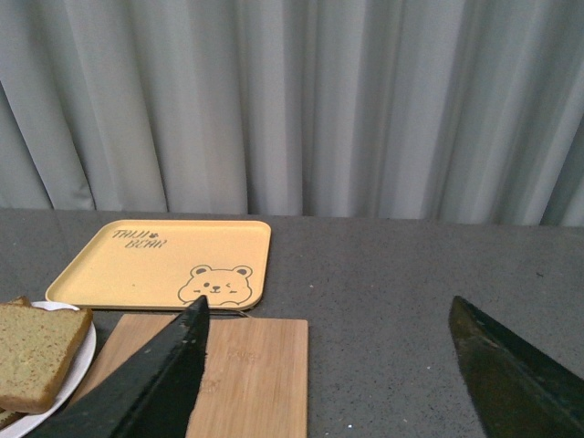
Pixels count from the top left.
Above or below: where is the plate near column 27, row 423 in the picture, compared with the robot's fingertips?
below
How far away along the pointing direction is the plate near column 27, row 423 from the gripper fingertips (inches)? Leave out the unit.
4.8
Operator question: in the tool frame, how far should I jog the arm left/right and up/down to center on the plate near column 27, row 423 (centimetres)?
25.8 left / 26.4 down
